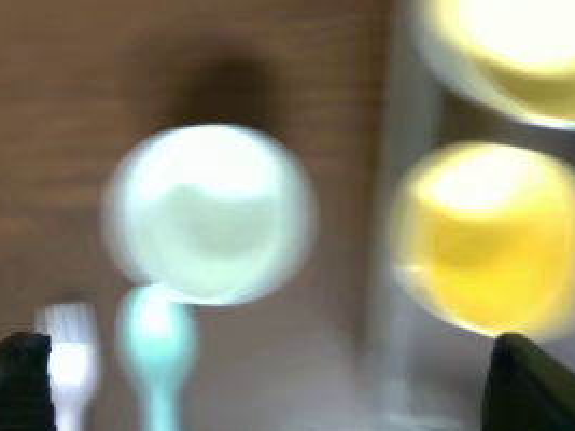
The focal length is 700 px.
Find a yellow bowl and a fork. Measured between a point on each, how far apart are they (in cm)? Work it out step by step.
Yellow bowl: pixel (498, 216), depth ≈ 33.3 cm
Fork: pixel (67, 320), depth ≈ 37.4 cm
Difference across the image ≈ 22.5 cm
Depth difference = 37.4 - 33.3 = 4.1 cm
Distance = √(difference across the image² + depth difference²) = √(22.5² + 4.1²) = 22.9 cm
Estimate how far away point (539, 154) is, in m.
0.368
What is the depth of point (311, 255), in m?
0.371
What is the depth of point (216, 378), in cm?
36.7
